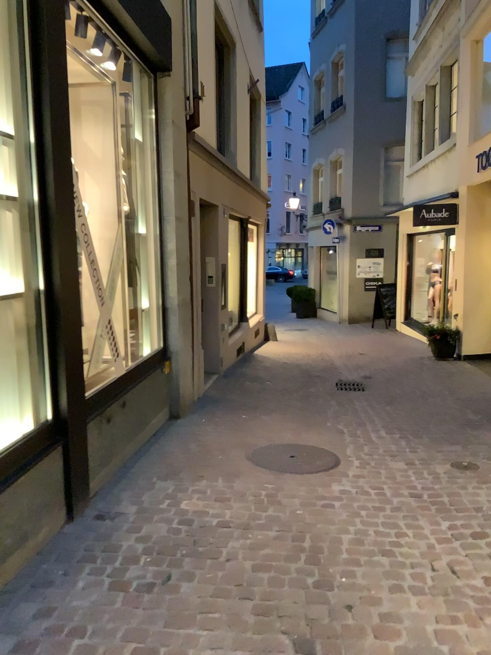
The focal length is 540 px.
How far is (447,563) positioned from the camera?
2.60 meters

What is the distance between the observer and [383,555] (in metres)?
2.65

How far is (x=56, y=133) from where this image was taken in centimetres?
276

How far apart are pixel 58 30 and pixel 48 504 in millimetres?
2429

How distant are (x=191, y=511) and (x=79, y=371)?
102 centimetres

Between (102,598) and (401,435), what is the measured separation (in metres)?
3.15

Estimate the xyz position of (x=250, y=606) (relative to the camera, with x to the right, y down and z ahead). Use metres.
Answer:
(0.03, 1.17, 2.23)

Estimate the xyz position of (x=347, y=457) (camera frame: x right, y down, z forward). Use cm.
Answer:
(78, 104, 412)

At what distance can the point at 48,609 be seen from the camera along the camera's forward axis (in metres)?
2.18

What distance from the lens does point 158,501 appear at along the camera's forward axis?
10.6ft

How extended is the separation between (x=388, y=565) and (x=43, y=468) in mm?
1755

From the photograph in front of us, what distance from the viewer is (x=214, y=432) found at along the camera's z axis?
477 cm

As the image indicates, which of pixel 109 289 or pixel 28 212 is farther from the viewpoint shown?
pixel 109 289

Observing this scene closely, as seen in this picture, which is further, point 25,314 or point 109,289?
point 109,289

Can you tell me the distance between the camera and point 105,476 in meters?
3.55

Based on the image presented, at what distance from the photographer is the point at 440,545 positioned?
276 cm

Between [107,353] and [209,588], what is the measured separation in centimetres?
189

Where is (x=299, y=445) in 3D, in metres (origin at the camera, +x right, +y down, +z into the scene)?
(0.44, 1.01, 4.41)

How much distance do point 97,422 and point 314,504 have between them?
1.43 meters

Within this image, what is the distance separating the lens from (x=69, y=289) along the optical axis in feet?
9.53
